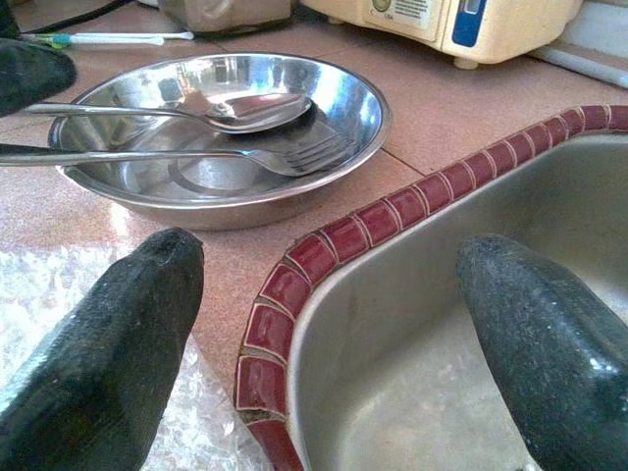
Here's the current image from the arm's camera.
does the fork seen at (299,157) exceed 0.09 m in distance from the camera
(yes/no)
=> Yes
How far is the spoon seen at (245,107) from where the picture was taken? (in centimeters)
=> The camera is 24.7 cm from the spoon seen at (245,107).
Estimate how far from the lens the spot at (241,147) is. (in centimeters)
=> 23.1 cm, roughly.
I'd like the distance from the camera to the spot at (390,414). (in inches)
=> It's about 10.2 in away.
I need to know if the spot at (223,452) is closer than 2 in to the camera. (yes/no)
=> No
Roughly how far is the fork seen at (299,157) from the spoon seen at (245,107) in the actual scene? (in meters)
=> My estimate is 0.057 m.
